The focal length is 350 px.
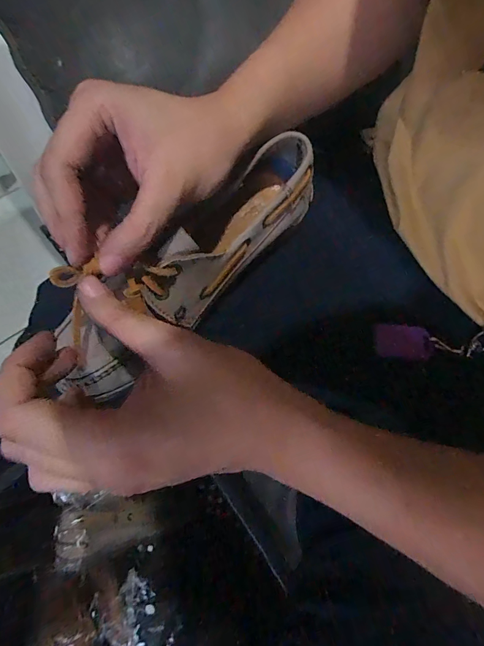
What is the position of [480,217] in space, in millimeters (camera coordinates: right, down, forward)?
(172, -76, 255)

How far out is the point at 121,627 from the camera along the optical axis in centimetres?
43.3

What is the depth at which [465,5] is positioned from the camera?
0.193m

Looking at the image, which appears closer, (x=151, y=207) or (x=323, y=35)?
(x=151, y=207)

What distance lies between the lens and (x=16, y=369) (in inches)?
6.35

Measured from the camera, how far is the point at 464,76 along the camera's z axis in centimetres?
21.6

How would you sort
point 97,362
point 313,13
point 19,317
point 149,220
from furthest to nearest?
point 19,317, point 313,13, point 97,362, point 149,220

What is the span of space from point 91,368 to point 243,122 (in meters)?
0.191

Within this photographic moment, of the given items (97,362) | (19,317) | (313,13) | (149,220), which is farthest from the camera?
(19,317)

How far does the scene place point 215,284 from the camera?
0.260m

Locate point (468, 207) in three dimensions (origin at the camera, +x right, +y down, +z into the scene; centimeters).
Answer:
(16.7, -8.5, 25.9)

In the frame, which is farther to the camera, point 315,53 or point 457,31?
point 315,53

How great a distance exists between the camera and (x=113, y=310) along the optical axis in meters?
0.194

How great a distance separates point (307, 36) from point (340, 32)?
0.076 feet

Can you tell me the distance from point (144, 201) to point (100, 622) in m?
0.526

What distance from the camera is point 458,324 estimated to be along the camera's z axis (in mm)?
286

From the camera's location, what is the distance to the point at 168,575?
1.450 feet

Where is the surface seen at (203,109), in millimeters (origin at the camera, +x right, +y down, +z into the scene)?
(-24, -134, 221)

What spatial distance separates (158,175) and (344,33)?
18.7 cm

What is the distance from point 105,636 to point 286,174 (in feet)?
1.885

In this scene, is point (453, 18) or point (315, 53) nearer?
point (453, 18)

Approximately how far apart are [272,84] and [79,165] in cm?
14.3

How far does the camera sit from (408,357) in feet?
0.916
